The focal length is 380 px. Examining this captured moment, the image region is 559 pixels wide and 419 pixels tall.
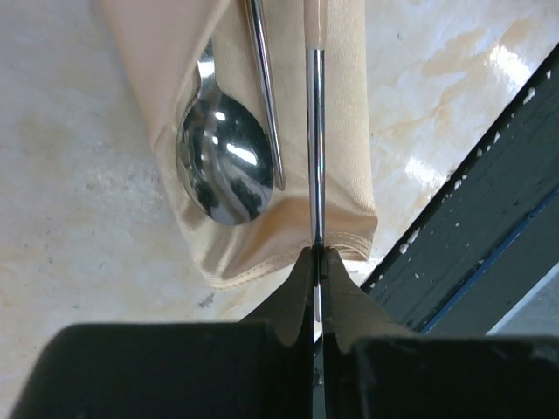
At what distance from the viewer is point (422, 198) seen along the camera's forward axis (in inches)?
7.55

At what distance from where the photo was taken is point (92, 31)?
5.12 inches

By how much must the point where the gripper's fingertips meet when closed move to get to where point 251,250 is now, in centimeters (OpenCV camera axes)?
(-2.9, -0.1, 2.4)

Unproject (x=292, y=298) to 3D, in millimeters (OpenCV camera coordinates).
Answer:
(3, 22, 94)

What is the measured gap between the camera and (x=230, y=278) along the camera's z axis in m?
0.179

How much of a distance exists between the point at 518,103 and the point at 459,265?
101 mm

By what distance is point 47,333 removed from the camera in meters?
0.195

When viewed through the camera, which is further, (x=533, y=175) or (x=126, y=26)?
(x=533, y=175)

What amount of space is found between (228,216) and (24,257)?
89 mm

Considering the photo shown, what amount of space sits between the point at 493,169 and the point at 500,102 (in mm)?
36

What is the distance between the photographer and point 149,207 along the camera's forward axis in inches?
6.62

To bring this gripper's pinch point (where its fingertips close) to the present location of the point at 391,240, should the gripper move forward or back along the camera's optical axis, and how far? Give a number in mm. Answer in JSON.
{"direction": "forward", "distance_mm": 56}

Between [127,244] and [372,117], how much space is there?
0.404 feet

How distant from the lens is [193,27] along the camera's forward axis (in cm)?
12.4

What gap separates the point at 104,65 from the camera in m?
0.136

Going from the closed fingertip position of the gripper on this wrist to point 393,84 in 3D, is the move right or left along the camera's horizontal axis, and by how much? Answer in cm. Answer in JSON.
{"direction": "right", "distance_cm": 3.2}

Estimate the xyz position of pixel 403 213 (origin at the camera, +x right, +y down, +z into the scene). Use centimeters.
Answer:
(6.6, 0.2, 19.5)

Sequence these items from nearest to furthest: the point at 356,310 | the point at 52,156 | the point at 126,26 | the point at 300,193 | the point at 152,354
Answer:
the point at 152,354
the point at 356,310
the point at 126,26
the point at 52,156
the point at 300,193

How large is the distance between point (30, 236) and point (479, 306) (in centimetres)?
25.8

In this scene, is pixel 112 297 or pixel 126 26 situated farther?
pixel 112 297

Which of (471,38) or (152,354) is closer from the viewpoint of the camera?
(152,354)

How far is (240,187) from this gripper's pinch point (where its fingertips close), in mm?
43

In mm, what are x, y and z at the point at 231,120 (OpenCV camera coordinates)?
(-17, -34, 145)

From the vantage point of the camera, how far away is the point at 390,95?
0.521 ft

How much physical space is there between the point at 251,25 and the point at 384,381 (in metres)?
0.134

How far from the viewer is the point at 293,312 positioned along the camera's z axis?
3.31 inches

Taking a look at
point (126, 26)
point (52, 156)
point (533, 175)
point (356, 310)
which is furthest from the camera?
point (533, 175)
